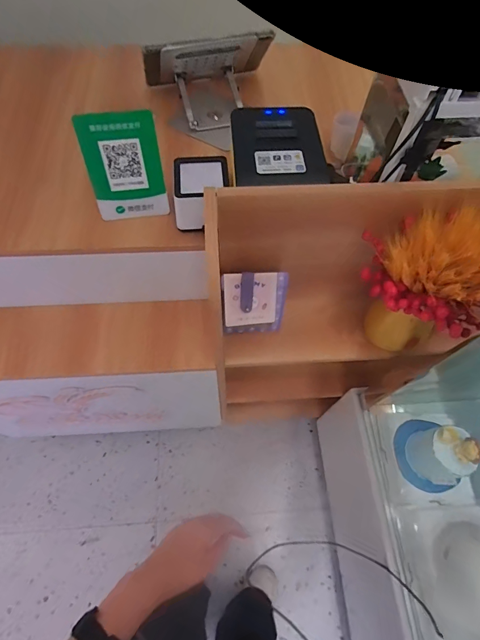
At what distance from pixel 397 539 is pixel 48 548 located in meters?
1.05

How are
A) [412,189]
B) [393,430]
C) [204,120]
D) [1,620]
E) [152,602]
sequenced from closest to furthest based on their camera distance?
[152,602] < [412,189] < [204,120] < [393,430] < [1,620]

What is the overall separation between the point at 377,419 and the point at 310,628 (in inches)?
28.65

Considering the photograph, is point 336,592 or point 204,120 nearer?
point 204,120

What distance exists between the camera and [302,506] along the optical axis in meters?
1.20

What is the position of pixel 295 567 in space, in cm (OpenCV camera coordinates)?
(17.4, 77.9, 112.7)

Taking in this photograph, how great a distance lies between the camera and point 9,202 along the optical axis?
615 mm

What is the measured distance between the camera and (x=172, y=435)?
1.31 meters

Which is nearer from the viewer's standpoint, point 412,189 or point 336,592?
point 412,189

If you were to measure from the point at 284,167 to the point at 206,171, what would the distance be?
5.67 inches

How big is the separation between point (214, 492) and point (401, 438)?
699mm

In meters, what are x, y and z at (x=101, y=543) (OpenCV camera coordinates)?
(-0.445, 0.719, 1.153)

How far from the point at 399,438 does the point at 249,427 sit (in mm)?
595

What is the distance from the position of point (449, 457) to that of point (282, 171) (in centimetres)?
62.8

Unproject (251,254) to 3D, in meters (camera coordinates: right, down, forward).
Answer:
(0.019, -0.112, 0.611)

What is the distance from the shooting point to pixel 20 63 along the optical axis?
80.9cm

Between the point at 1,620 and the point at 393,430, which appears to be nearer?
the point at 393,430

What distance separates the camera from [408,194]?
50.2 cm

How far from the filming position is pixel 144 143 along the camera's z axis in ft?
1.80

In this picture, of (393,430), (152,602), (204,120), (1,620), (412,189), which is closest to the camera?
(152,602)

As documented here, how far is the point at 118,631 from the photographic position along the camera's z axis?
0.36 meters

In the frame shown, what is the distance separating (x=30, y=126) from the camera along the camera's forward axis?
0.72 m

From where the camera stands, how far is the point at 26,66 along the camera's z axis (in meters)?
0.80
